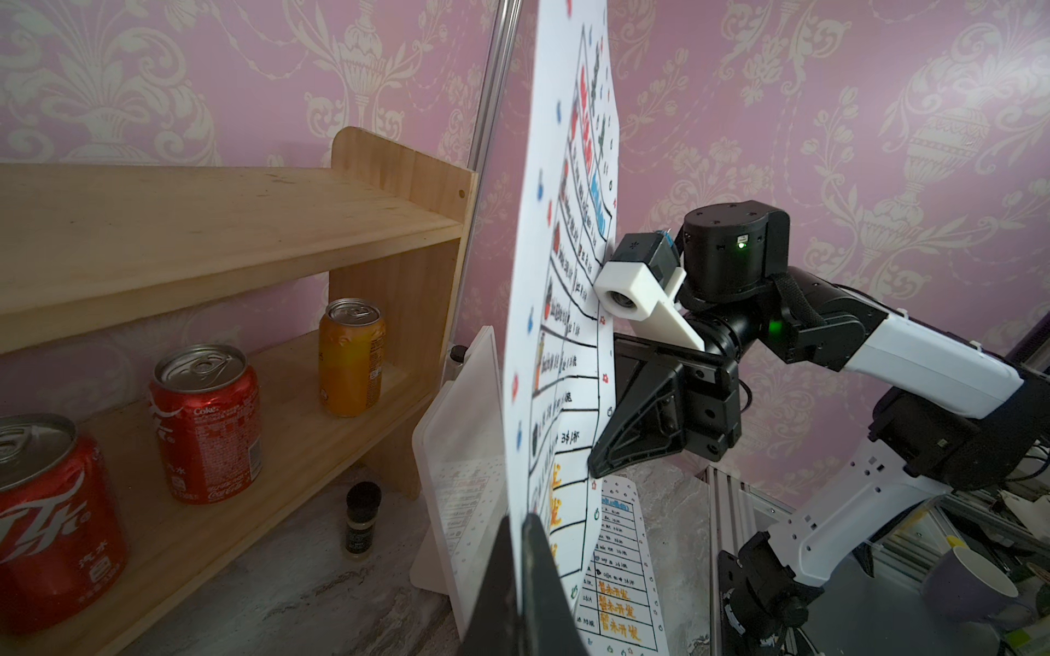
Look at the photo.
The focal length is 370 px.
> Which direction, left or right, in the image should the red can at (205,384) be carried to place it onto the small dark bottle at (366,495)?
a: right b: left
a
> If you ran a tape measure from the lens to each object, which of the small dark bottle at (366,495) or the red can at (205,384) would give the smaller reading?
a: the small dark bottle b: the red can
b
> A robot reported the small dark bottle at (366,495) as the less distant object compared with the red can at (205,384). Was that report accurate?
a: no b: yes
a
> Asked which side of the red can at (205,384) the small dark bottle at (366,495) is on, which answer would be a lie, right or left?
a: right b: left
b
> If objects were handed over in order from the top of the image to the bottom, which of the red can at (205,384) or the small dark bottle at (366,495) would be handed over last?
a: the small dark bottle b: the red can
a
